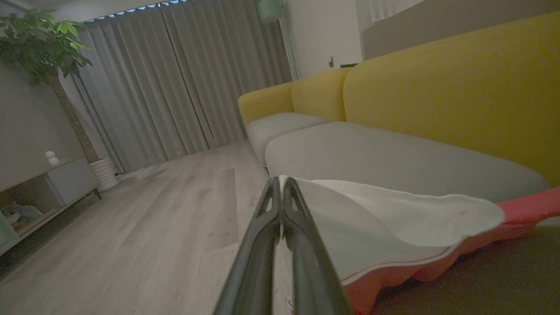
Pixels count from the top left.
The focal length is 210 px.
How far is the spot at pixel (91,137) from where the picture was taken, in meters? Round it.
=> I'd estimate 2.80 m.
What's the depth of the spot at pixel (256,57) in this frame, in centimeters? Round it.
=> It's about 315 cm away.
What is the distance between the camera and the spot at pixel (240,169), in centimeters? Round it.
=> Approximately 205 cm.
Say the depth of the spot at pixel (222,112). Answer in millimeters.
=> I'd estimate 3253 mm.
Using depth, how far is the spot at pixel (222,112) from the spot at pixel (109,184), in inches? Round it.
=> They're about 69 in apart.
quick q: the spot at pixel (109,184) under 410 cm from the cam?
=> yes
